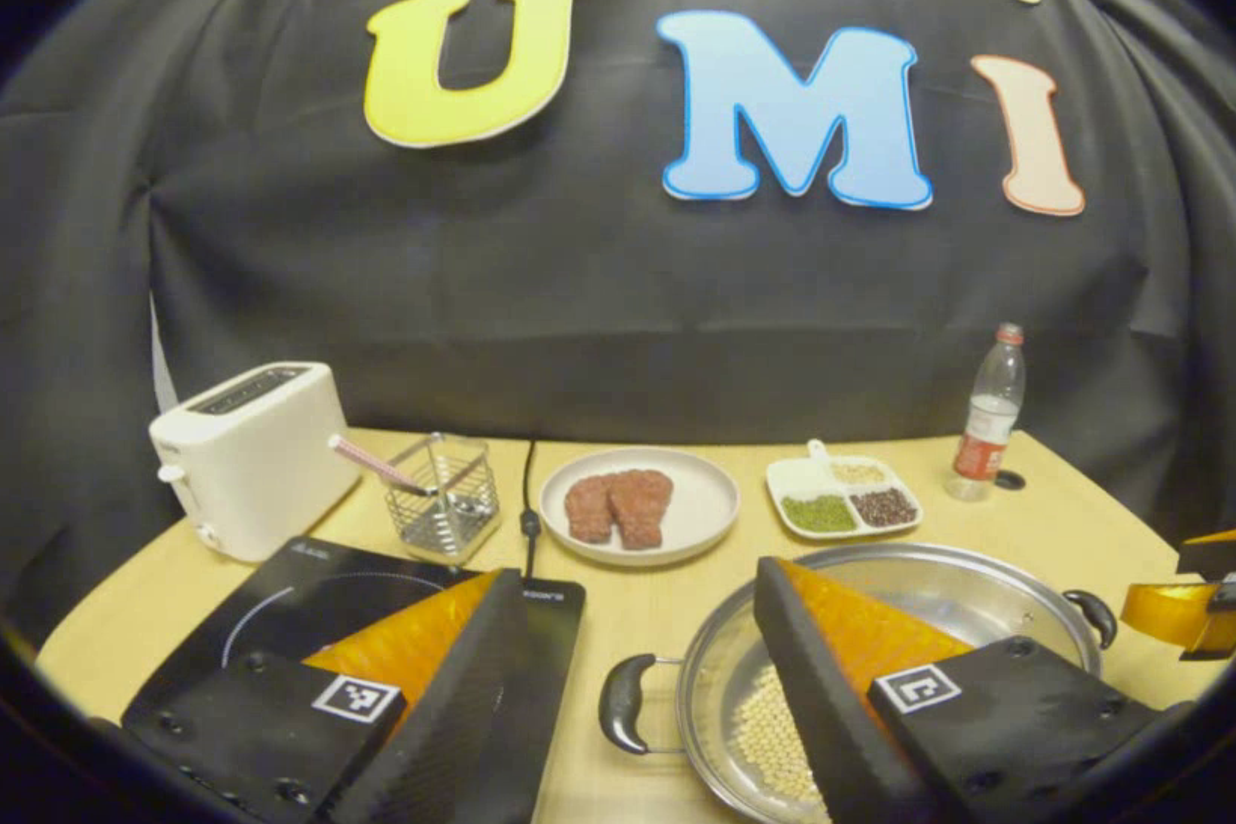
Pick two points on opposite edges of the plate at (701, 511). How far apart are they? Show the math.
Physical size ≈ 21.2 cm
Edge pixels: (538, 506), (739, 506)
Size in pixels = 739 − 538 = 201 px
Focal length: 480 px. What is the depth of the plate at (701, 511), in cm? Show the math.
Depth = focal length × physical size / size in pixels = 480 × 21.2 / 201 = 50.6 cm
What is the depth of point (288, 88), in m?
0.517
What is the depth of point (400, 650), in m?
0.088
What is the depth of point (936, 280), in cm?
55.3
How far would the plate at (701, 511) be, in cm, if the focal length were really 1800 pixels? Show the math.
Depth = focal length × physical size / size in pixels = 1800 × 21.2 / 201 = 189.9 cm
